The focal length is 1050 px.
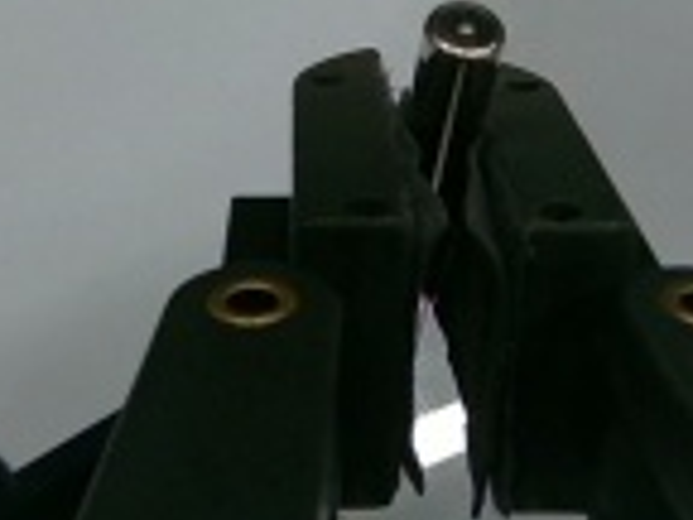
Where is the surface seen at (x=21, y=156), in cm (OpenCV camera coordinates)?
(-5.5, -1.8, 17.7)

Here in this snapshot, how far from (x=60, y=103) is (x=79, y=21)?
0.019 metres

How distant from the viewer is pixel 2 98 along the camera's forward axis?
18.3 cm

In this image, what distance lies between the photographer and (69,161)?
0.177m

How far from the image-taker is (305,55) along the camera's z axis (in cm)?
18.9

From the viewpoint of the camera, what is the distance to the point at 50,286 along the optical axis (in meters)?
0.165

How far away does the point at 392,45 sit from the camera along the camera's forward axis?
0.624ft

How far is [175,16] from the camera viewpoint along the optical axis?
0.634ft

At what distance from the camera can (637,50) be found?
7.46 inches

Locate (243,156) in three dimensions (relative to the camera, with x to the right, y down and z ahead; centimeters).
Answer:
(-1.8, -1.8, 17.8)

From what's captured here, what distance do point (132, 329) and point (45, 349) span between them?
1.3 cm

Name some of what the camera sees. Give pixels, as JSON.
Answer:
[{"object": "small metal post", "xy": [464, 65]}]

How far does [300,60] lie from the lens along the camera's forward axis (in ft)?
0.620
